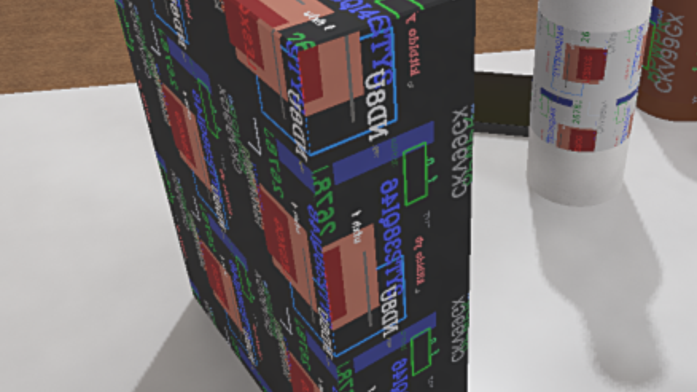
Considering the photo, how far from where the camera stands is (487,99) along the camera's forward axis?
21.87 inches

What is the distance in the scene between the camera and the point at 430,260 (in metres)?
0.270

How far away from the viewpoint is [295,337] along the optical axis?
30.0 cm

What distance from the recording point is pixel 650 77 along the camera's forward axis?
0.527 m

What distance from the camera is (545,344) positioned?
1.285 feet

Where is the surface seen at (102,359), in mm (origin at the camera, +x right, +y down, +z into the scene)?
(-118, 79, 411)

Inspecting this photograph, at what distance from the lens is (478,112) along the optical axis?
54.4 centimetres

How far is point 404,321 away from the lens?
279 millimetres

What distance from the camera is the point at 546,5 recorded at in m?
0.412

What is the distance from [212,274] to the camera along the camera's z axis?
1.242 feet

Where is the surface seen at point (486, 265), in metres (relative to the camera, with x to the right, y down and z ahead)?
(0.075, 0.038, 0.439)
